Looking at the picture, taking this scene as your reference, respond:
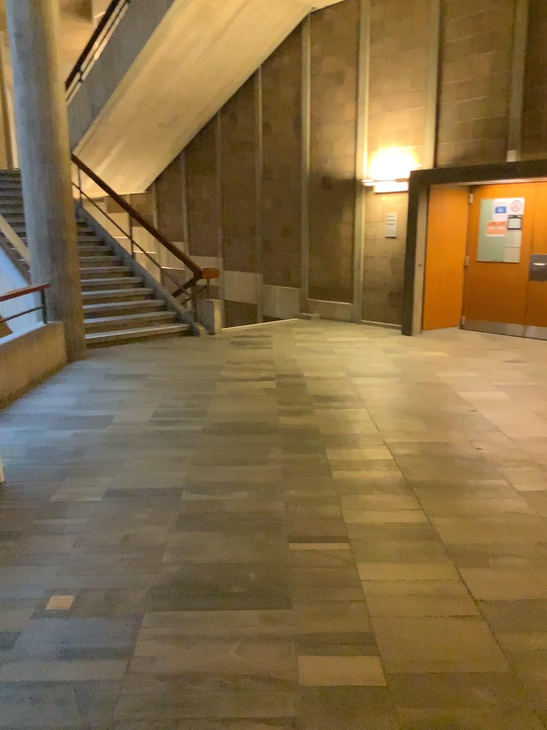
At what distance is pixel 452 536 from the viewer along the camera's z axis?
3029 millimetres

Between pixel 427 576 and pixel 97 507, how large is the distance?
1.79 meters

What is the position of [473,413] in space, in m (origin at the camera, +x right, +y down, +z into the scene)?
(1.63, 0.46, 4.92)

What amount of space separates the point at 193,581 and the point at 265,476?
1183mm

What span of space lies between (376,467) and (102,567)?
1.85 metres

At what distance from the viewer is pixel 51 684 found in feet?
6.77

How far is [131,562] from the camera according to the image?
9.20 ft

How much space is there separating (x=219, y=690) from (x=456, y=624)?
948 mm

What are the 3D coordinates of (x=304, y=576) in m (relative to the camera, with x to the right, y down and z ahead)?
(0.14, 0.97, 2.69)

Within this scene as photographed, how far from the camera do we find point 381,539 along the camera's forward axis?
3002mm

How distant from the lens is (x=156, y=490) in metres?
3.57

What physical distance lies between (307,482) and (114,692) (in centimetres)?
186

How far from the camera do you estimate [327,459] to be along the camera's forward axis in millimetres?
4023

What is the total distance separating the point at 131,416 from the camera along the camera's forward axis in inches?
193

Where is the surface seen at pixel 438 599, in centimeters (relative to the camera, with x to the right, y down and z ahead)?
(69, 100, 251)

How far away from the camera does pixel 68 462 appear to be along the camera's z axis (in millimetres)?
4004

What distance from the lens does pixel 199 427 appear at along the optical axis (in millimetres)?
4621

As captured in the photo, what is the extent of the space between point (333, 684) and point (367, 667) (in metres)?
0.15
